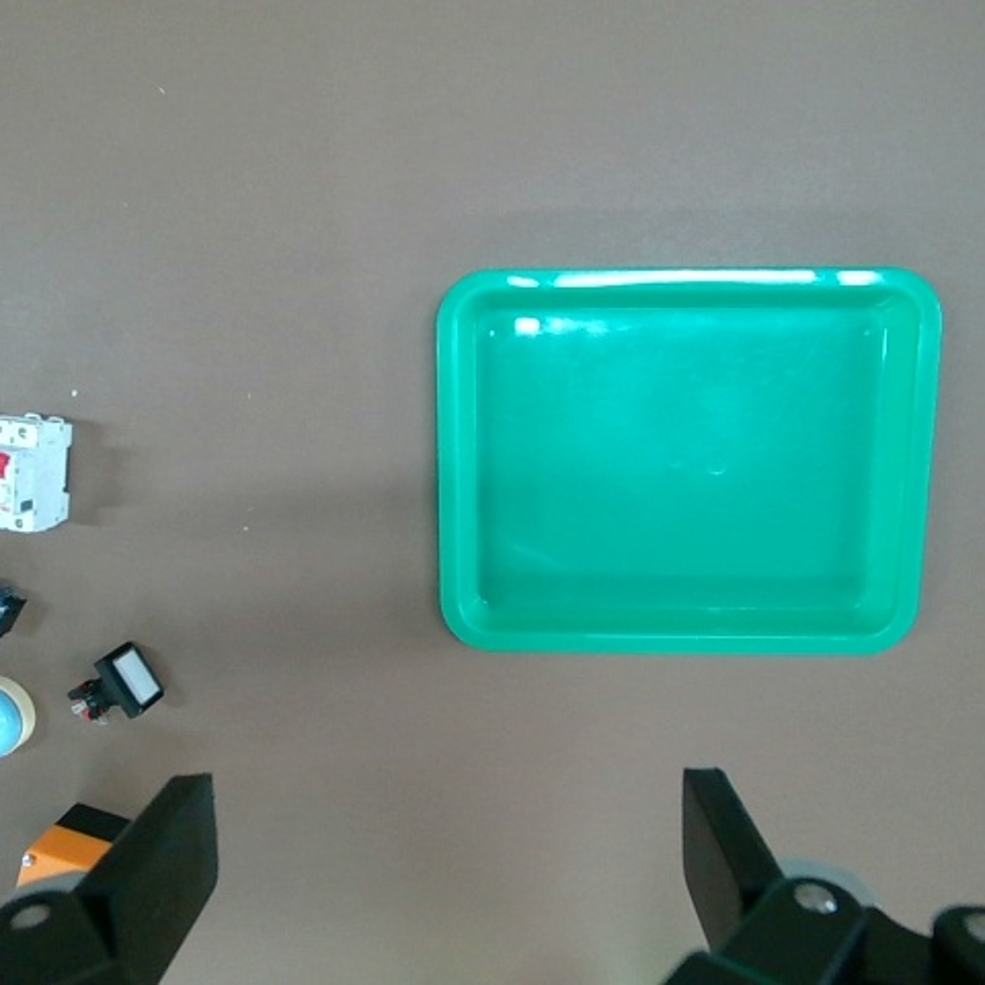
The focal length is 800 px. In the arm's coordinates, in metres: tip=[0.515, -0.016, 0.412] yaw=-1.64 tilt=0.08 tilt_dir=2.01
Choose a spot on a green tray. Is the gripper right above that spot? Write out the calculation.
Green tray: pixel (686, 452)
Where the gripper would land: (520, 490)
Offset right in the image ≈ 0.117 m
Offset up in the image ≈ 0.027 m
Image right, in the arm's axes = (cos(yaw), sin(yaw)) = (cos(-1.64), sin(-1.64)) = (-0.069, -0.998)
Image up, in the arm's axes = (-sin(yaw), cos(yaw)) = (0.998, -0.069)
Move = offset right × image right + offset up × image up = 0.117 × (-0.069, -0.998) + 0.027 × (0.998, -0.069) = (0.019, -0.119) m
New position = tip + move = (0.515, -0.016) + (0.019, -0.119) = (0.534, -0.135) m
Length of the move = √(0.019² + (-0.119)²) = 0.121 m
Lined up (within 0.02 m)? 0.121 ≥ 0.02, so no
